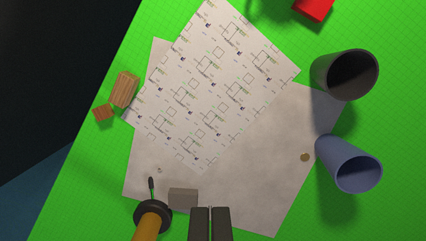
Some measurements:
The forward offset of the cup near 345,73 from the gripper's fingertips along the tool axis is 26 cm.
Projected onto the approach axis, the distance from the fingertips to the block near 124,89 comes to 28 cm.
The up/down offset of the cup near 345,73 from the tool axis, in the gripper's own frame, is 6 cm up.
